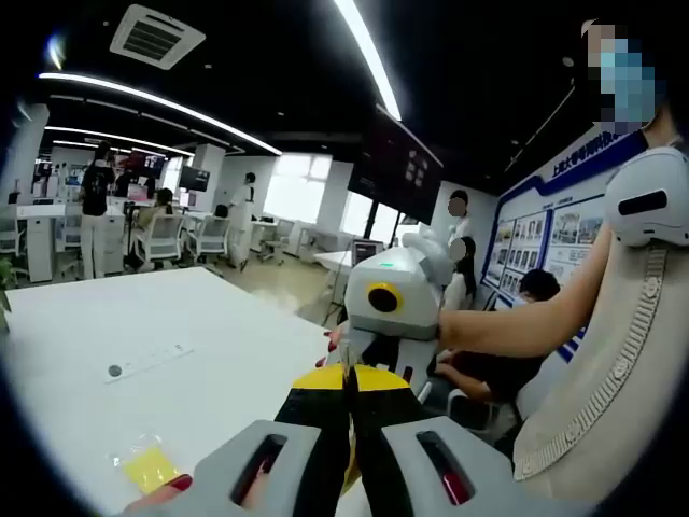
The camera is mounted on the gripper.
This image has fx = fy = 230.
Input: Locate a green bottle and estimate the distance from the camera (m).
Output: This photo doesn't show any green bottle.
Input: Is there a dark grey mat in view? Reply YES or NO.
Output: NO
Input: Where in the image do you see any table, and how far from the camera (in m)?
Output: (204, 366), 0.43 m
